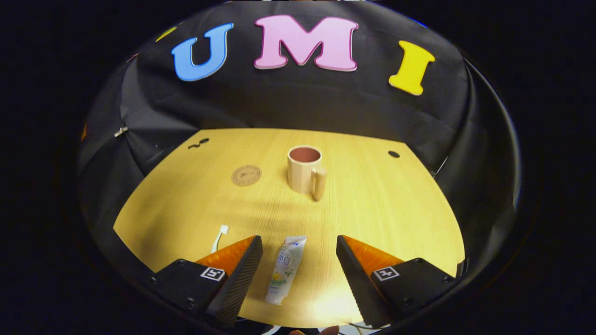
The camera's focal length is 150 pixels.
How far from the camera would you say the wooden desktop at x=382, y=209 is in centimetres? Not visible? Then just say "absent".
approx. 30.7 centimeters
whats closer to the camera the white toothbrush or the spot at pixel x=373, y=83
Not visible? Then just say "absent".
the white toothbrush
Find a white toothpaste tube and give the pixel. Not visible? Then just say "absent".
x=285, y=269
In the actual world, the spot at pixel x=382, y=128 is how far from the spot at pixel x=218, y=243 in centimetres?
approx. 73.6 centimeters
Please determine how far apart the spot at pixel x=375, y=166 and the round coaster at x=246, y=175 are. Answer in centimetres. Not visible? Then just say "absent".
approx. 40.3 centimeters
